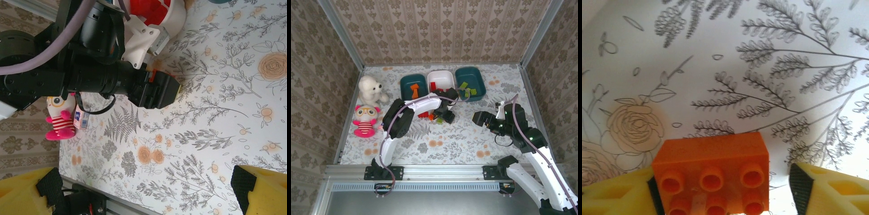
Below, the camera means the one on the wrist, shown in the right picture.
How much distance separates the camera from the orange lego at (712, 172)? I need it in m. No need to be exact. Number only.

0.07

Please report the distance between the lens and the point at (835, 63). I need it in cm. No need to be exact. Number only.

8

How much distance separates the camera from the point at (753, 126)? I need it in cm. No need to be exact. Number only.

9

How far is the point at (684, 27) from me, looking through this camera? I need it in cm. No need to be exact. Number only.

7

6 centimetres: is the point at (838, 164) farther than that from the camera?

yes

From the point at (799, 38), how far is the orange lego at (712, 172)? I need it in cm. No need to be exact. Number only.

7

